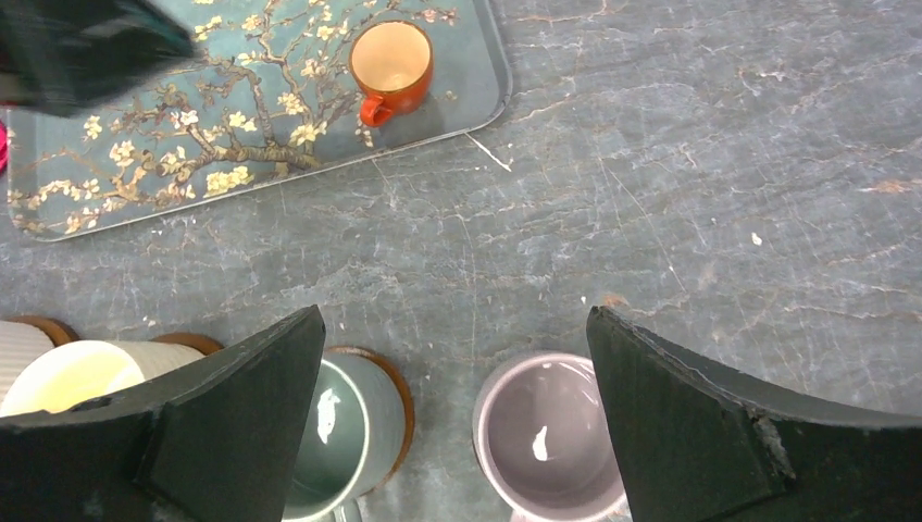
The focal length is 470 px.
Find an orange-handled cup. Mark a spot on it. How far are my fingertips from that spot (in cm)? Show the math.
Where the fingertips would meet: at (453, 315), depth ≈ 15.0 cm
Orange-handled cup: at (391, 49), depth ≈ 35.9 cm
Forward = object depth - fingertip depth = 35.9 - 15.0 = 20.9 cm
Right of the fingertips ≈ -5.0 cm
Down from the fingertips ≈ -18.0 cm
Total distance = √(forward² + right² + down²) = √(20.9² + (-5.0)² + (-18.0)²) = 28.0 cm
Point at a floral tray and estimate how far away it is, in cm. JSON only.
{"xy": [241, 124], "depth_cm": 41.6}
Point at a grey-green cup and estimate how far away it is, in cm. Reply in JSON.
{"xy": [347, 408], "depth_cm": 35.3}
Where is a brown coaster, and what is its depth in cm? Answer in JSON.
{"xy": [59, 332], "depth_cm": 37.8}
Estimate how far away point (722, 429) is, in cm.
7.4
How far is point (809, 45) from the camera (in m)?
0.400
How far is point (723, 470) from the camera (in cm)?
7.4
